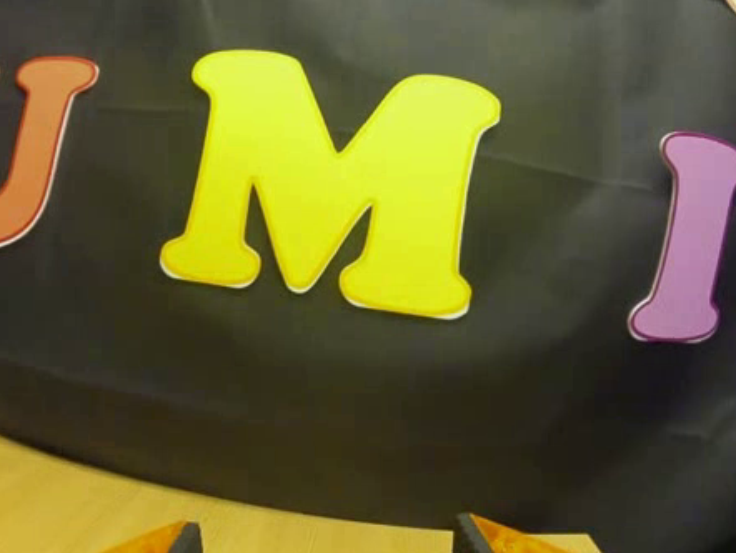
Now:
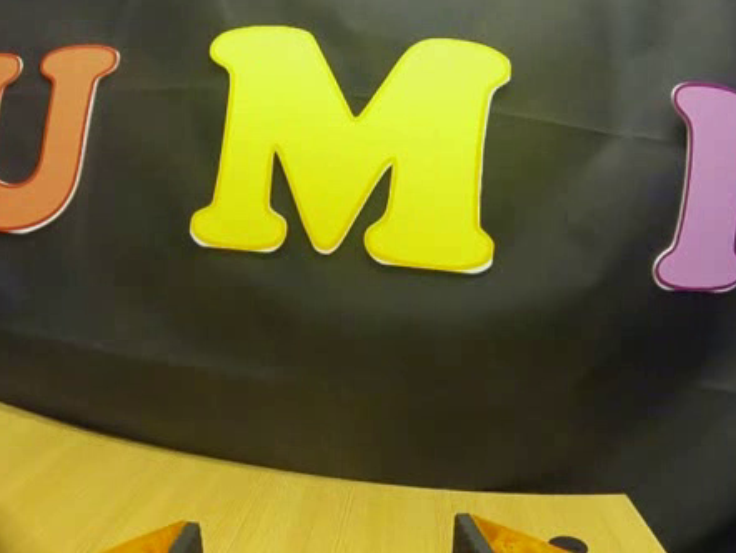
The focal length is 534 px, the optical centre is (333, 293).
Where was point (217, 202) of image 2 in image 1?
[190, 232]
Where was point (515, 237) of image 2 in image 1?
[493, 283]
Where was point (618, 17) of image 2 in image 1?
[612, 60]
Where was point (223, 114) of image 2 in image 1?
[202, 140]
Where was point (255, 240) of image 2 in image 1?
[228, 275]
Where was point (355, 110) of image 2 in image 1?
[338, 145]
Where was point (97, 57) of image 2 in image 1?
[76, 70]
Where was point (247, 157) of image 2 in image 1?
[223, 187]
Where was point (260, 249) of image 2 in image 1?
[232, 283]
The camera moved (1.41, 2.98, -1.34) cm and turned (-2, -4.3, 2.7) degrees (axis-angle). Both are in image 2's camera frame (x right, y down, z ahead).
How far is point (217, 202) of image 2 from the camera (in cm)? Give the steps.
In image 1: (190, 232)
Lens distortion: too large to triangulate
Estimated depth ≈ 63.6 cm
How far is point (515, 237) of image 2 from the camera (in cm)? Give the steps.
In image 1: (493, 283)
Lens distortion: too large to triangulate
Estimated depth ≈ 59.5 cm
